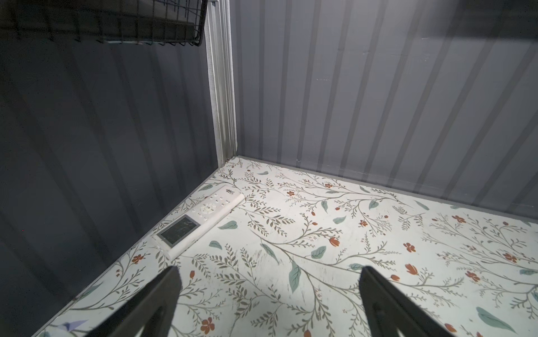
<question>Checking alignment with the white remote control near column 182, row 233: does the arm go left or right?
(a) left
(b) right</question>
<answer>(a) left</answer>
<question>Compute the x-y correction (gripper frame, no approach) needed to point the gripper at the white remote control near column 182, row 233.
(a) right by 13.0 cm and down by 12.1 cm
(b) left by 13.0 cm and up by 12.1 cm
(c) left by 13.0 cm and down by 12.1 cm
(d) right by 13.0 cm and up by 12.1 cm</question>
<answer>(c) left by 13.0 cm and down by 12.1 cm</answer>
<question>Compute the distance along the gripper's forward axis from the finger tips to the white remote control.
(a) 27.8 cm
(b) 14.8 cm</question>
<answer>(b) 14.8 cm</answer>
